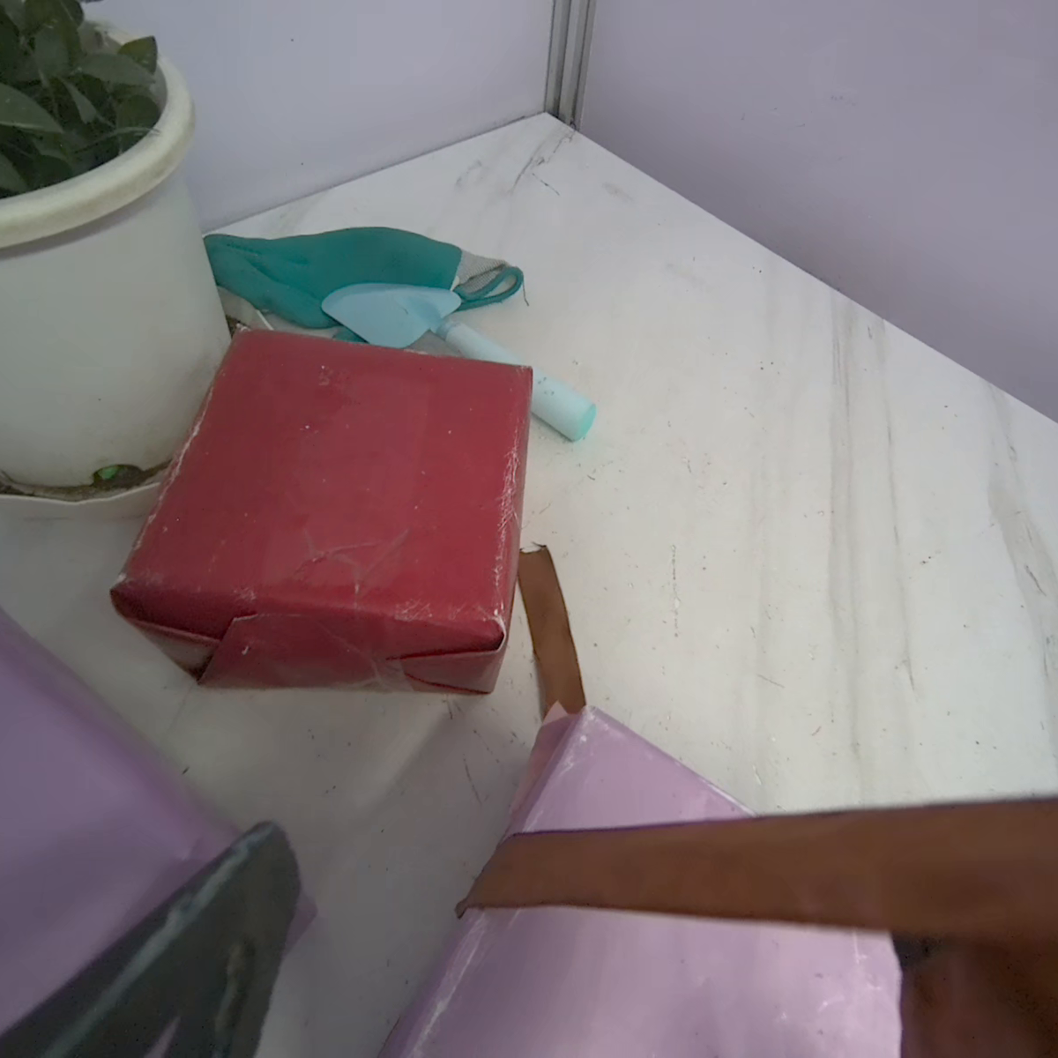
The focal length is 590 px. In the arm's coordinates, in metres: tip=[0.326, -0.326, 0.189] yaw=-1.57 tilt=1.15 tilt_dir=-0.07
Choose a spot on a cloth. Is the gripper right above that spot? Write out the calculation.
Cloth: pixel (285, 273)
Where the gripper would land: (525, 959)
Gap right in the image ≈ -0.185 m
Gap up in the image ≈ 0.338 m
Image right, in the arm's axes = (cos(yaw), sin(yaw)) = (cos(-1.57), sin(-1.57)) = (0.001, -1.000)
Image up, in the arm's axes = (-sin(yaw), cos(yaw)) = (1.000, 0.001)
Move = gap right · image right + gap up · image up = -0.185 · (0.001, -1.000) + 0.338 · (1.000, 0.001) = (0.338, 0.185) m
New position = tip + move = (0.326, -0.326) + (0.338, 0.185) = (0.664, -0.141) m
Length of the move = √(0.338² + 0.185²) = 0.385 m
Lined up (within 0.02 m)? 0.385 ≥ 0.02, so no
